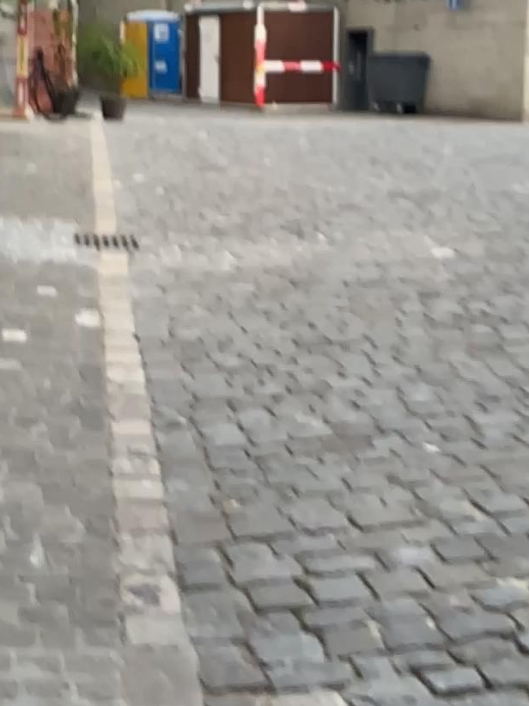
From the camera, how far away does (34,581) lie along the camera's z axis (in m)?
3.40

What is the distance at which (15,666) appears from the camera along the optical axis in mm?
2991

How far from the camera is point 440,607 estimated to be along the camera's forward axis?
3.39m

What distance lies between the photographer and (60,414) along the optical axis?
4660 mm

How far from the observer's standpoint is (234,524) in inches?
153

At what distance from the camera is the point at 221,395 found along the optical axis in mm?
5018

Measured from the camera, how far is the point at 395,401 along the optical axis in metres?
5.00

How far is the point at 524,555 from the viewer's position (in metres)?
3.69
